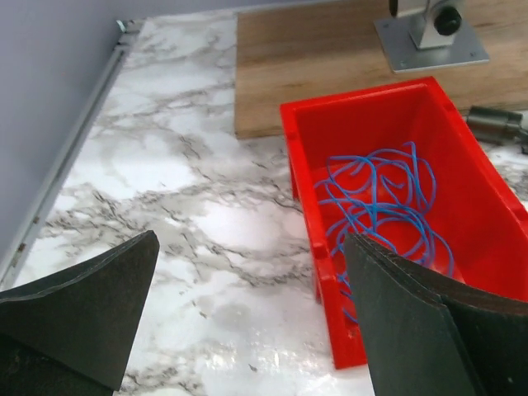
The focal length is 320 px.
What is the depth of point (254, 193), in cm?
29.8
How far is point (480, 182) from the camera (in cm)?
19.6
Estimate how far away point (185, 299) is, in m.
0.254
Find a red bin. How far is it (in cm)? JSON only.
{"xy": [363, 92], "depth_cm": 24.0}
